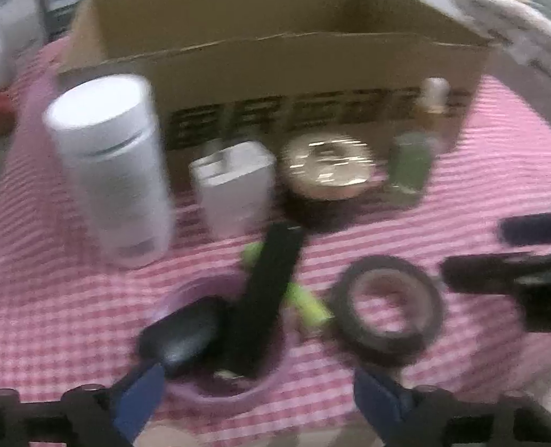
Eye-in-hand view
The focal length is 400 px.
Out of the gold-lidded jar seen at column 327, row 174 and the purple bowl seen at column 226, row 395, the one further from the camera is the gold-lidded jar.
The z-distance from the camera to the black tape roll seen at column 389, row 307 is 0.225 metres.
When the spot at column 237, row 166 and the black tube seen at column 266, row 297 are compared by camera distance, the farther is the spot at column 237, row 166.
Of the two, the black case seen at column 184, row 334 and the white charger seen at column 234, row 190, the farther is the white charger.
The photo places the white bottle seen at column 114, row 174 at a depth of 0.183 metres.
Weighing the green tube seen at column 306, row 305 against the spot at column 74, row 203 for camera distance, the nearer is the green tube seen at column 306, row 305.
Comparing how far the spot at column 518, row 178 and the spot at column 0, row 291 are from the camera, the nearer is the spot at column 0, row 291.
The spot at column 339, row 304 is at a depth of 0.213 metres.
